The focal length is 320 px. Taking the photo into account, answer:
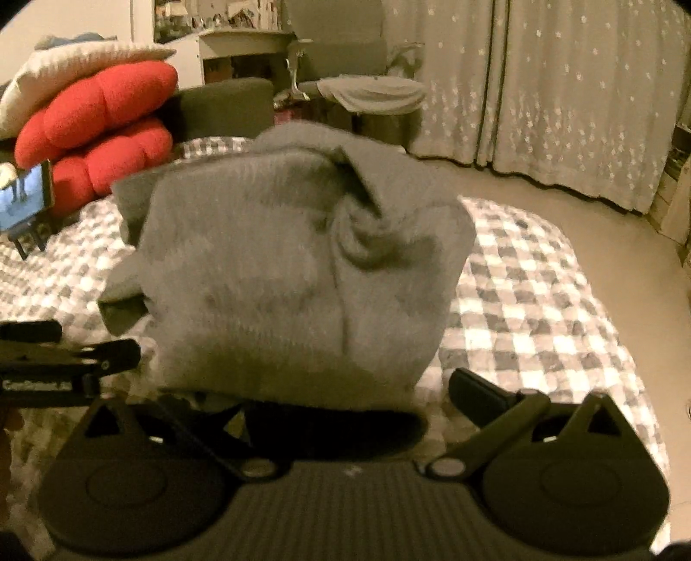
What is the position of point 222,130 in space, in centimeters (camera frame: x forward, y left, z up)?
(55.7, 26.7, 34.4)

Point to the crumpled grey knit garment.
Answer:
(298, 281)

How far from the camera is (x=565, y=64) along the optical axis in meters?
1.032

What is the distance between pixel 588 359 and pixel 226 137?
2.228ft

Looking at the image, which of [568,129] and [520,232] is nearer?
[520,232]

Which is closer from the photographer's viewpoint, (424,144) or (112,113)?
(112,113)

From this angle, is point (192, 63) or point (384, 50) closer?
point (192, 63)

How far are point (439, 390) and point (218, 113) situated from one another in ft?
2.113

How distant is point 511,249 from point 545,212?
1.312 metres

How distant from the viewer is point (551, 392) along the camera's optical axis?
0.555 feet

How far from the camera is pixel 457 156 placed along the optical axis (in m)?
1.603

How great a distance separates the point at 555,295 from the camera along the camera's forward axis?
9.57 inches

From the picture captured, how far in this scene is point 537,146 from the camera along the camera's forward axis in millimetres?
1378

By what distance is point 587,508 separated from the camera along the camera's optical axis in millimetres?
35

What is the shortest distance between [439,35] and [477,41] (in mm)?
194

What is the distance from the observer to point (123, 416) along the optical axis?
0.062 metres

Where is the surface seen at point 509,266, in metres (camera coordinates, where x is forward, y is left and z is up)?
(0.268, -0.143, 0.029)

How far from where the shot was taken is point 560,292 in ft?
0.817
